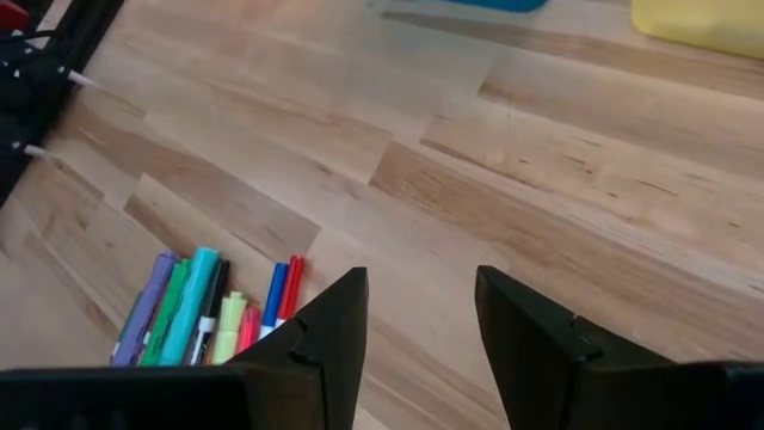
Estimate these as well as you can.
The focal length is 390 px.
remaining fingertip advance to the purple marker at (x=136, y=327)?
A. 7.2 inches
B. 3.4 inches
Answer:
A
can u tell if the red marker at (x=290, y=294) is left or right of gripper
A. right
B. left
Answer:
B
gripper has to go right for the purple marker at (x=136, y=327)?
A. No
B. Yes
Answer:
A
Could you estimate how far the red marker at (x=290, y=294) is from the camera?
A. 25.4 inches
B. 11.4 inches
C. 17.0 inches
Answer:
B
